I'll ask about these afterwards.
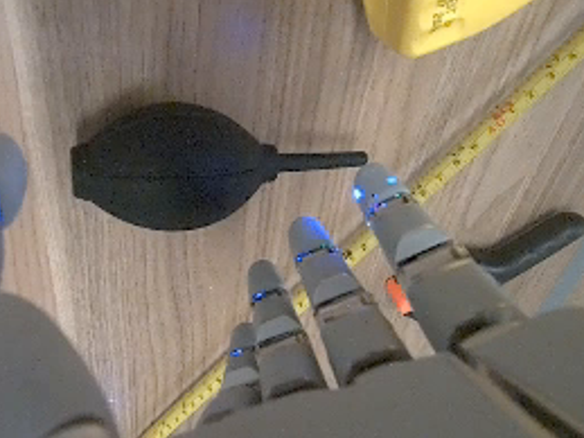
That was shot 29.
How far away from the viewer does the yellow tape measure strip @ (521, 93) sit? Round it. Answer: 28 cm
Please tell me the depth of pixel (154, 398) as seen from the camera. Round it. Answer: 36 cm
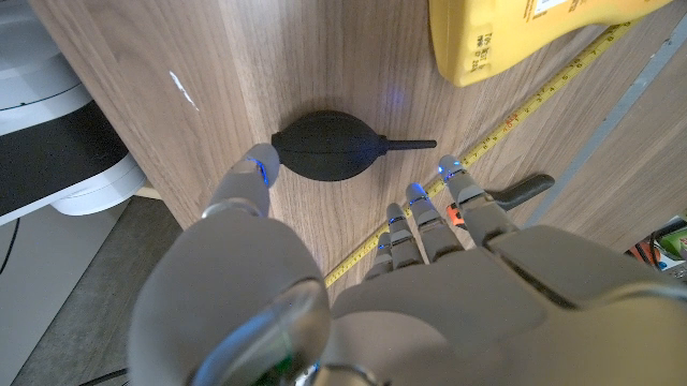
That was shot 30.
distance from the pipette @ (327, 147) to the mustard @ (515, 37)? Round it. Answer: 13 cm
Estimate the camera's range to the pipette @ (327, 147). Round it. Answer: 18 cm
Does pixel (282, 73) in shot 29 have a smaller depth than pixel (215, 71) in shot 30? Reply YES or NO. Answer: NO
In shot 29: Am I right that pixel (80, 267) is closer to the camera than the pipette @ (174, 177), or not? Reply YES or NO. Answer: NO
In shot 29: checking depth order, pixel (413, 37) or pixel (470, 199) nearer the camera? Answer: pixel (413, 37)
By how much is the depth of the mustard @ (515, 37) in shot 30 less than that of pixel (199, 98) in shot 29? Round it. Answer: 10 cm
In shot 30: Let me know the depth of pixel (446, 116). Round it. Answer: 22 cm
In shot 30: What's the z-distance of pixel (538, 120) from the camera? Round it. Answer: 23 cm
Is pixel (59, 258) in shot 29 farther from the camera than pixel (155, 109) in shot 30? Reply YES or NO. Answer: YES
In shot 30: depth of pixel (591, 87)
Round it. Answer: 22 cm
